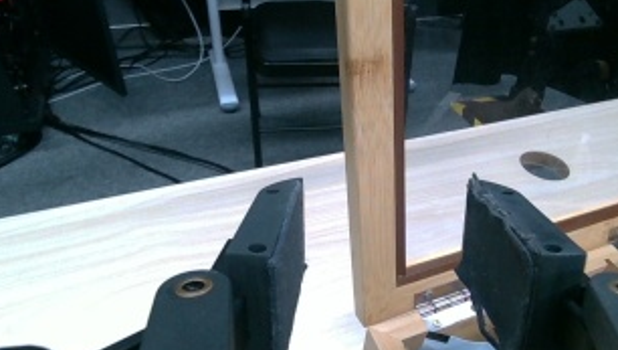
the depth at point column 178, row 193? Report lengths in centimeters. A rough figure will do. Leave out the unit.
39

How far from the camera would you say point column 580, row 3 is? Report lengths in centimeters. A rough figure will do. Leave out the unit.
20

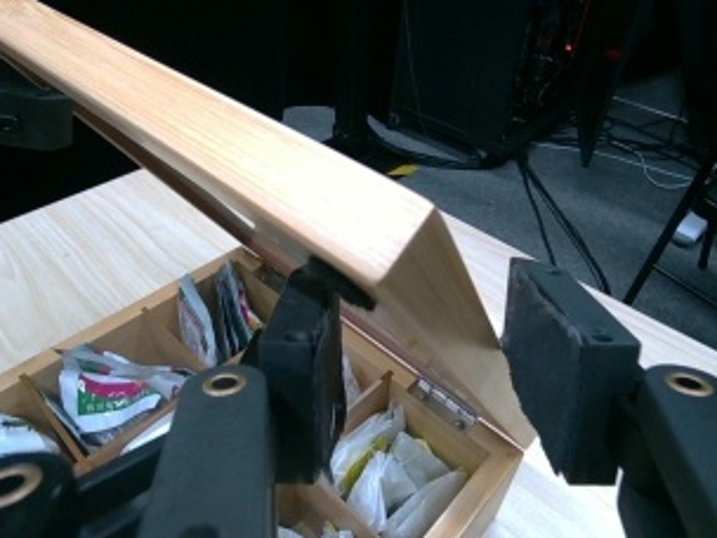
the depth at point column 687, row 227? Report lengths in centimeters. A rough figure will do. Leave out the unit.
151

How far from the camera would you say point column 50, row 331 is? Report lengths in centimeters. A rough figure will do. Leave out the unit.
40

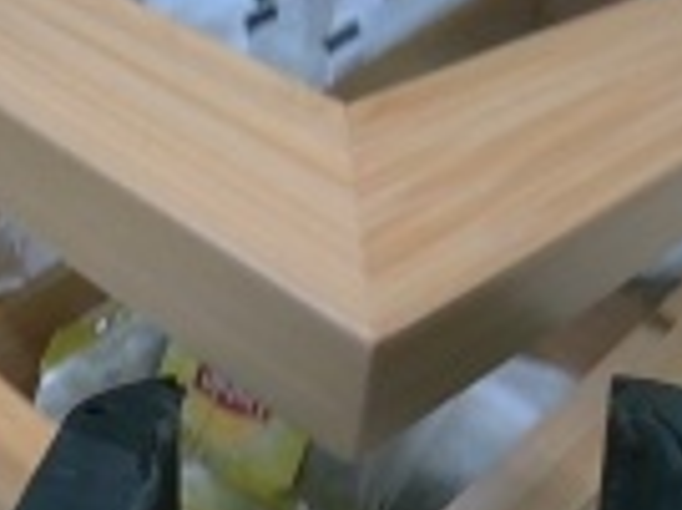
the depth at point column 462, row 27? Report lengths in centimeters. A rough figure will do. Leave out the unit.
21

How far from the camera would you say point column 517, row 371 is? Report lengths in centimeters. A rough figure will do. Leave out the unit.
17

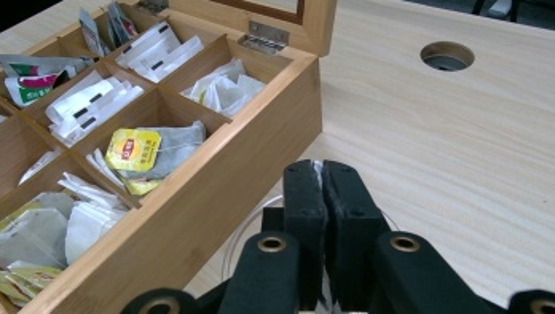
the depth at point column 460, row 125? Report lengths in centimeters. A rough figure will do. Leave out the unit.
28

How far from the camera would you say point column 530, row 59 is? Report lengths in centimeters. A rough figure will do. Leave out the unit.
32

